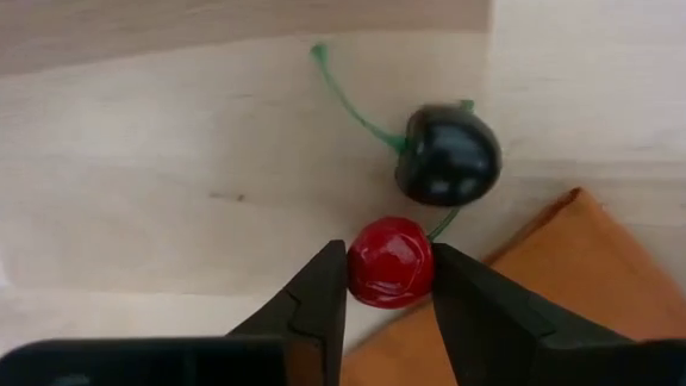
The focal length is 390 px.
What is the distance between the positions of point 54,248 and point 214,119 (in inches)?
2.94

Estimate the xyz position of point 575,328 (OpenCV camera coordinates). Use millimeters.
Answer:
(38, 22, 62)

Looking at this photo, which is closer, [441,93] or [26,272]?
[441,93]

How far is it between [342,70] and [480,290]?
0.066 m

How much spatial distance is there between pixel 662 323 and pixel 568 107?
0.232ft

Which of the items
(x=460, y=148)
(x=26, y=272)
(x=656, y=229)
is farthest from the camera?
(x=26, y=272)

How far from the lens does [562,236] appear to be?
4.22 inches

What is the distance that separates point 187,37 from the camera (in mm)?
105

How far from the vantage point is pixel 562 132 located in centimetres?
10.5

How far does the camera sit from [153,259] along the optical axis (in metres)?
0.128

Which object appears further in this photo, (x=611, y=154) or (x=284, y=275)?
(x=284, y=275)

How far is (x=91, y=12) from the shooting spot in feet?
0.345

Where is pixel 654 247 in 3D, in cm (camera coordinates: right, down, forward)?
(9.3, 1.6, 11.3)

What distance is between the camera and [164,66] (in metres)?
0.108

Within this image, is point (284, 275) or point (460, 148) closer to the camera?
point (460, 148)

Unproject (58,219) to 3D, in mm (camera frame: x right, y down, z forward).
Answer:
(-93, 9, 126)

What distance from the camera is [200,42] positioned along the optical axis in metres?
0.105

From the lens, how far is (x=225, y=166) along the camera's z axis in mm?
116

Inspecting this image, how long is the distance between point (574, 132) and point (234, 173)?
0.321ft

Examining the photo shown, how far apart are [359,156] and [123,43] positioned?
73mm

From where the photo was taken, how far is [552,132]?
0.346 ft

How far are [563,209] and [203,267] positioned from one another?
0.111 meters

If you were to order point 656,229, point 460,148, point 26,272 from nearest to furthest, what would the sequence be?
1. point 460,148
2. point 656,229
3. point 26,272
